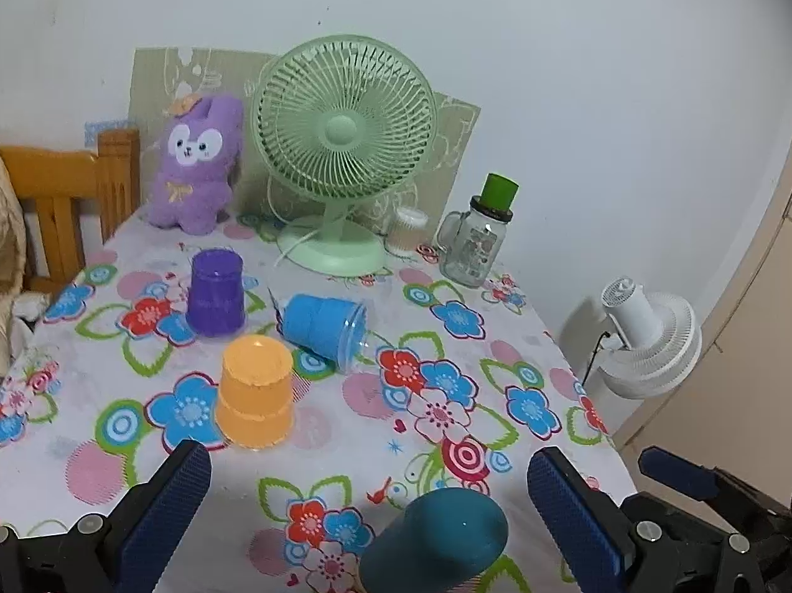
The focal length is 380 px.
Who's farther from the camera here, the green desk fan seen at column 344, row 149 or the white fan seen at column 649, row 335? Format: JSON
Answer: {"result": "white fan"}
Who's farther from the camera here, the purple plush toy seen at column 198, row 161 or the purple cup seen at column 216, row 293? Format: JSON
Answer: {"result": "purple plush toy"}
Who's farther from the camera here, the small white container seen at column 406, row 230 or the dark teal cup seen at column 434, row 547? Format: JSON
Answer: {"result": "small white container"}
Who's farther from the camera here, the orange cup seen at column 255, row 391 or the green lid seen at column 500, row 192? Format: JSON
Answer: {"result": "green lid"}
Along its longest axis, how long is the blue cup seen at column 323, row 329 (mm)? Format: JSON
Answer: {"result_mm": 93}
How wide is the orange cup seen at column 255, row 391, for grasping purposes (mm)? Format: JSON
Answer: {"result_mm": 58}
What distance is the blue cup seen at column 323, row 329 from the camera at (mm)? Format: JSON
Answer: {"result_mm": 373}
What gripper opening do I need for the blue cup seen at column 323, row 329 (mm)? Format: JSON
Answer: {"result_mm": 64}
